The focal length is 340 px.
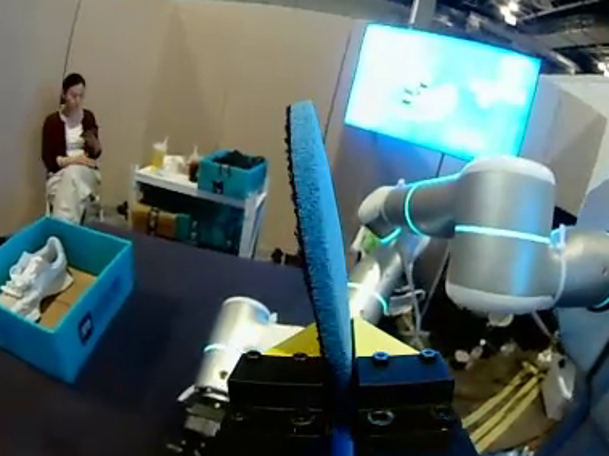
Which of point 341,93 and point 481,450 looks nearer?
point 481,450

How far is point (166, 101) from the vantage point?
7.969 feet

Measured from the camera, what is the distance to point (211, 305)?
866 mm

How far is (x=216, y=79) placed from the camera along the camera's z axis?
7.520 ft

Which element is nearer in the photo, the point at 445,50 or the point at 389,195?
the point at 389,195

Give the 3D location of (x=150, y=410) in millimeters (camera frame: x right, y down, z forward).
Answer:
(-292, 343, 520)

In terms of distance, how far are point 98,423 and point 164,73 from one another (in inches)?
101.35

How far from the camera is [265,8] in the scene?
204.5 cm

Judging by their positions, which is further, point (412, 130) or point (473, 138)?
point (412, 130)

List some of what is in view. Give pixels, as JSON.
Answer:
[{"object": "insole", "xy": [317, 248]}]

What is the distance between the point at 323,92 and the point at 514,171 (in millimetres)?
2051

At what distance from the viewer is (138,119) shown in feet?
8.12

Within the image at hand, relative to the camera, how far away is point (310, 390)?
0.262ft

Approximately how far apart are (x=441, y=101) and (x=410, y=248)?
1.29 m

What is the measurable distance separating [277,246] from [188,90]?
1.39 metres

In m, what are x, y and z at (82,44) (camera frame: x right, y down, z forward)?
(-1.667, -1.246, 1.810)

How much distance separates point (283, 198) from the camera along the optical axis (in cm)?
249.4

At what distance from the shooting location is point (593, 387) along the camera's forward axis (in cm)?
34.8
